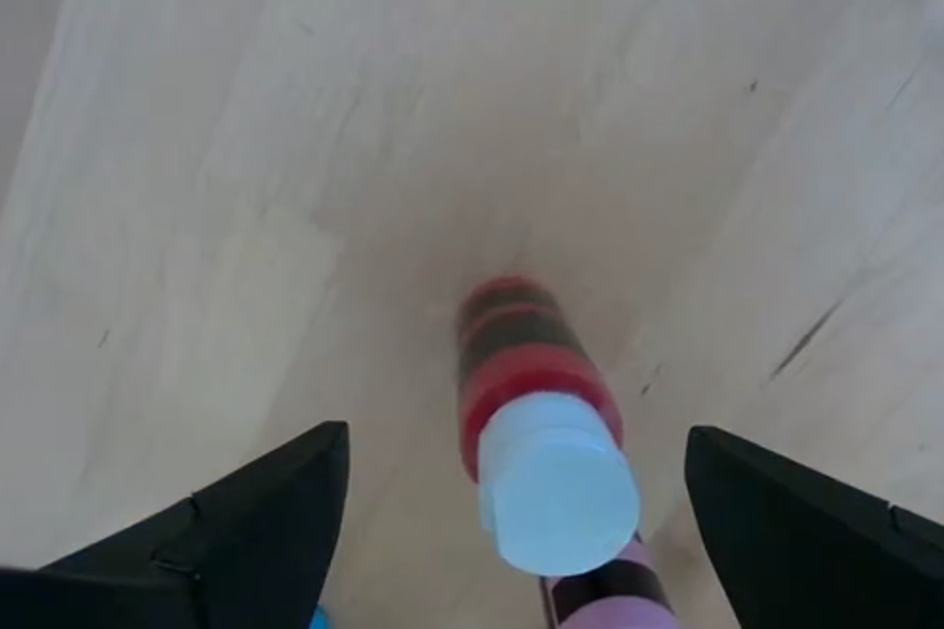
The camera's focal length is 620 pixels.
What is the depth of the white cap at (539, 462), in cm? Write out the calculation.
True size ≈ 3.2 cm
Edges: (510, 404), (592, 568)
Size in pixels = √((592 − 510)² + (568 − 404)²) = 183 px
Depth = focal length × true size ÷ size in pixels = 620 × 3.2 ÷ 183 = 10.8 cm
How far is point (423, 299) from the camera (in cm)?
19.3
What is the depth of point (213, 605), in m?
0.061
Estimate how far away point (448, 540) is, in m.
0.223
